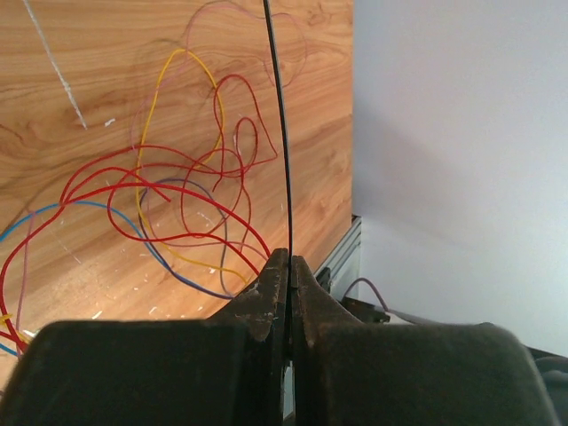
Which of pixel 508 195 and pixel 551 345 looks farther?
pixel 551 345

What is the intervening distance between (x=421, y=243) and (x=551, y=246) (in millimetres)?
251

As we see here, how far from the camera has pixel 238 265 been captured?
44.0 cm

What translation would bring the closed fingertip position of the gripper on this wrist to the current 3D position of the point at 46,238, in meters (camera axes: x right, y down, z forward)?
(-0.165, -0.003, 0.084)

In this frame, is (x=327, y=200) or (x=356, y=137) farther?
(x=356, y=137)

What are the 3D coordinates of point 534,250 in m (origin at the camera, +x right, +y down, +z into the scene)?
(0.505, 0.071, 0.705)

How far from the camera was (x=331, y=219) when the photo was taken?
69.9 centimetres

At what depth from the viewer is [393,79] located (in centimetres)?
68.0

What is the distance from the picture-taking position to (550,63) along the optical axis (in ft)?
1.856

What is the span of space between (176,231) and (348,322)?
0.289 meters

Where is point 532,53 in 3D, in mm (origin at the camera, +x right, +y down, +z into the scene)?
(406, -271, 570)

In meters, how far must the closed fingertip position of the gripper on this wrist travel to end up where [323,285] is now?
0.577

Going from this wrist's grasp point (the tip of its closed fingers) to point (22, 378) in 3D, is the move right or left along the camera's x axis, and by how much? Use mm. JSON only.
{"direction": "left", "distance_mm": 24}

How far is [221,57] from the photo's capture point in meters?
0.350

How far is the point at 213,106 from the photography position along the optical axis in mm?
350

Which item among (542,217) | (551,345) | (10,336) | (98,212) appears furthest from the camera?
(551,345)

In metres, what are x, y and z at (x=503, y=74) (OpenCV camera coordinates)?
(0.375, -0.248, 0.599)

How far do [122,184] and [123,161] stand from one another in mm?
18

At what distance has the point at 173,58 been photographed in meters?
0.299

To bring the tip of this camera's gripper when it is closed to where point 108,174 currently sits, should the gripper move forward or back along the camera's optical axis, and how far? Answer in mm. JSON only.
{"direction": "forward", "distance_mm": 116}

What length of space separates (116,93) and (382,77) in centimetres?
56.2

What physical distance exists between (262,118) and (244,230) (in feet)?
0.463

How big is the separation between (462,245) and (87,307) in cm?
74.1

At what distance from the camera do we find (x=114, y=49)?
0.826 feet

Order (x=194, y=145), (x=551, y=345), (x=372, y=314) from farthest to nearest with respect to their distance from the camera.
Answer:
(x=551, y=345) > (x=372, y=314) > (x=194, y=145)

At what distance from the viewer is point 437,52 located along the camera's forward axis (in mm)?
629

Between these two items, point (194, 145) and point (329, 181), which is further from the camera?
point (329, 181)
